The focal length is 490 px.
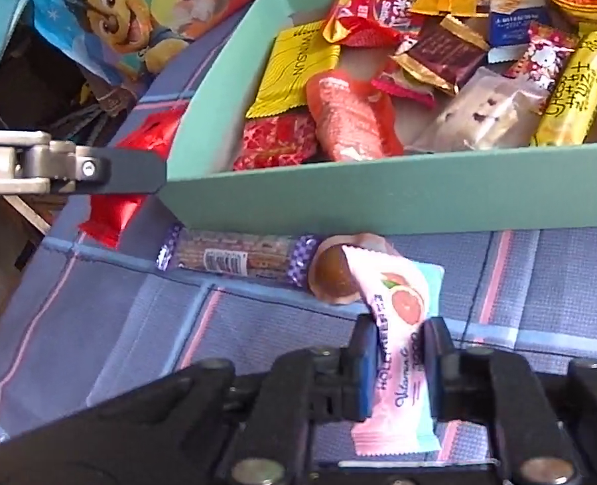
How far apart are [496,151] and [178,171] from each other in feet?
0.644

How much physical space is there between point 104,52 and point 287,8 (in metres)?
0.284

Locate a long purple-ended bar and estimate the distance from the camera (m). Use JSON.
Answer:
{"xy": [236, 259], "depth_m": 0.283}

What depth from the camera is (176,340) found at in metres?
0.286

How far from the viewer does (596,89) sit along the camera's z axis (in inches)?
9.11

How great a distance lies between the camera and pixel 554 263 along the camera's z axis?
21.1 cm

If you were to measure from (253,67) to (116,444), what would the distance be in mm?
354

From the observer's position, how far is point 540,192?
199mm

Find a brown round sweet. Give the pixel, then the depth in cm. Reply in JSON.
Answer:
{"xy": [332, 272], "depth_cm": 24.9}

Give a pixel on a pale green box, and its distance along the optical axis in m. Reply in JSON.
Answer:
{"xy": [515, 189], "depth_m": 0.203}

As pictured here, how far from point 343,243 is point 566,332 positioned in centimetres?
12.0

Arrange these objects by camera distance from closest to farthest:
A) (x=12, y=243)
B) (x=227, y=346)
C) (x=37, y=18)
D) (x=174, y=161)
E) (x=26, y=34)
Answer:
1. (x=227, y=346)
2. (x=174, y=161)
3. (x=37, y=18)
4. (x=26, y=34)
5. (x=12, y=243)

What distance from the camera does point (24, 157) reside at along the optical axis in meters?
0.140

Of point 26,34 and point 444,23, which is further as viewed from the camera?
point 26,34

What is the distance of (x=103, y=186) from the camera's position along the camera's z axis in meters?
0.182

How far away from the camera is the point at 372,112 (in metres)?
0.304

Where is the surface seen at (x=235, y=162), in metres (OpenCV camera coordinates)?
(-0.041, -0.050, 0.315)

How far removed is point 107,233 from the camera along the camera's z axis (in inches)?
8.12

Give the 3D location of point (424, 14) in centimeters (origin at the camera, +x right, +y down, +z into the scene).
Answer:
(9.1, -17.4, 33.9)

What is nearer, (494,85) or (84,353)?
(494,85)
